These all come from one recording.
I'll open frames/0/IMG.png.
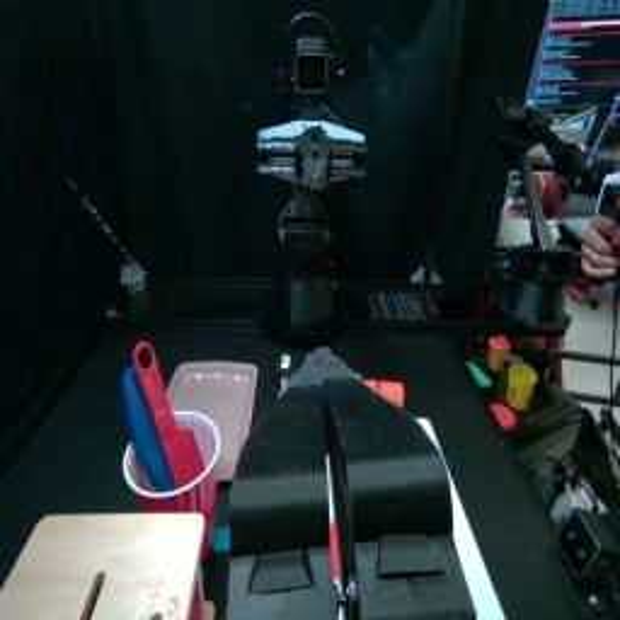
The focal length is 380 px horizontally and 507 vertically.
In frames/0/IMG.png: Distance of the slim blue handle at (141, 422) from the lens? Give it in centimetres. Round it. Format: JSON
{"estimate_cm": 41}

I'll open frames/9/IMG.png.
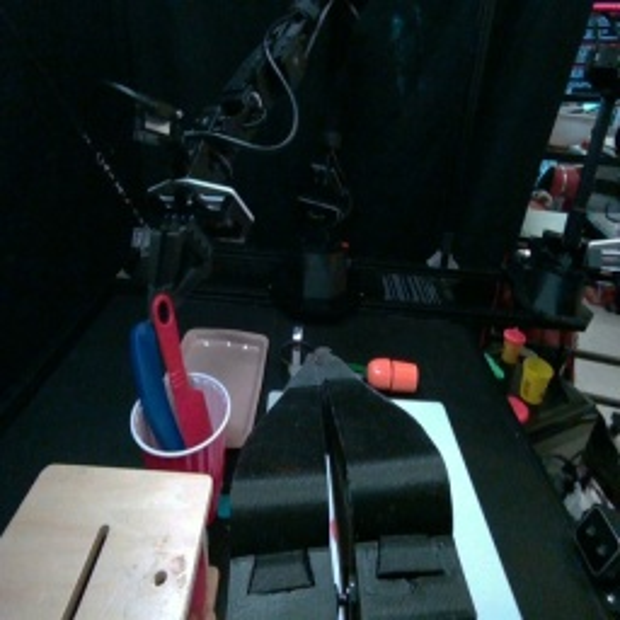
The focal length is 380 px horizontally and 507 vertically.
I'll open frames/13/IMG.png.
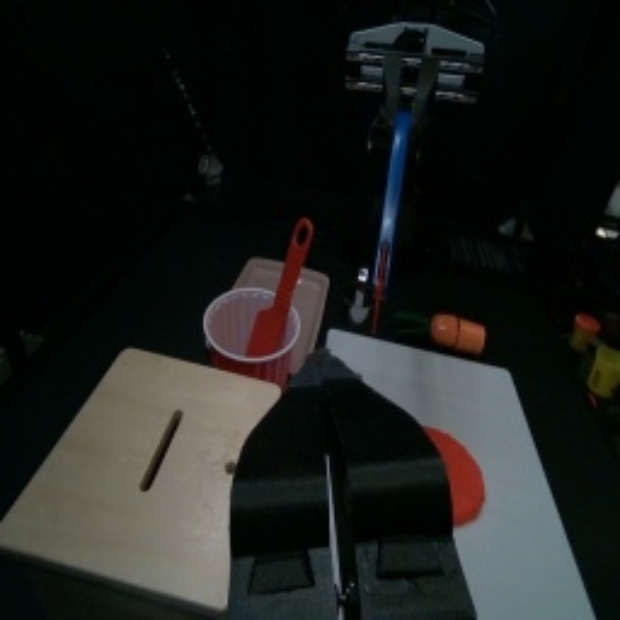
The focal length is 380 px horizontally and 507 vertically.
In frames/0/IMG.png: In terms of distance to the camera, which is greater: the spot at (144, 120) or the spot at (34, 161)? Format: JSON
{"estimate": "spot at (144, 120)"}

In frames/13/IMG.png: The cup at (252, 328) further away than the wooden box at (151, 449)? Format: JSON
{"estimate": true}

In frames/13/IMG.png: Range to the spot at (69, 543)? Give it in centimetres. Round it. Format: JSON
{"estimate_cm": 24}

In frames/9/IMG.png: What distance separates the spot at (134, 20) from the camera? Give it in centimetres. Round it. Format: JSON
{"estimate_cm": 79}

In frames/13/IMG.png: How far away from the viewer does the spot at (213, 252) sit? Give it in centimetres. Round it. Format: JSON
{"estimate_cm": 68}

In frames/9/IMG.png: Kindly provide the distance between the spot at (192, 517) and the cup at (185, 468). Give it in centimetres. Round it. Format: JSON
{"estimate_cm": 6}

